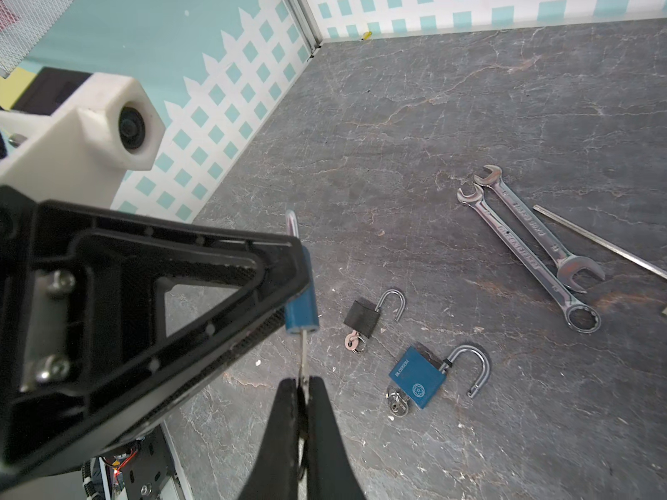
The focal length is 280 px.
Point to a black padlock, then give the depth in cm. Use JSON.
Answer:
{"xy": [362, 319], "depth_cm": 31.5}

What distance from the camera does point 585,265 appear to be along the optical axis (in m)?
0.262

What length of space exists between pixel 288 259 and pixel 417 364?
230mm

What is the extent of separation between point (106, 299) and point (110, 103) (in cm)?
7.9

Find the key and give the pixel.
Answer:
(302, 352)

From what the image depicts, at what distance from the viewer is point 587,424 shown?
229 mm

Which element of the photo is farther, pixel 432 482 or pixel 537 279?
pixel 537 279

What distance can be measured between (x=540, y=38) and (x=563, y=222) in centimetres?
25.9

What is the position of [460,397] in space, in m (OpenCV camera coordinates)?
(0.108, 0.121, 0.264)

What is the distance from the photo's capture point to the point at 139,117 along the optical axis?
121mm

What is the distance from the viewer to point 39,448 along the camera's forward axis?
2.20 inches

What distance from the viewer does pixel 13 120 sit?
0.097m

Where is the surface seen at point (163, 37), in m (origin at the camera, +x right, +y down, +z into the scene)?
(-0.315, -0.369, 0.472)

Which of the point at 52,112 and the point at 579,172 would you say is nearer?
the point at 52,112

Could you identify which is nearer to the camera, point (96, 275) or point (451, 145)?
point (96, 275)

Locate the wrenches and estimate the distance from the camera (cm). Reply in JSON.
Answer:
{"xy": [516, 247], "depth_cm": 28.8}

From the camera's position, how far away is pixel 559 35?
37.5cm

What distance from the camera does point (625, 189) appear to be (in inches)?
11.01

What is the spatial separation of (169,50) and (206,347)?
62.8cm

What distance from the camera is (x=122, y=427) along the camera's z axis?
6.8 centimetres
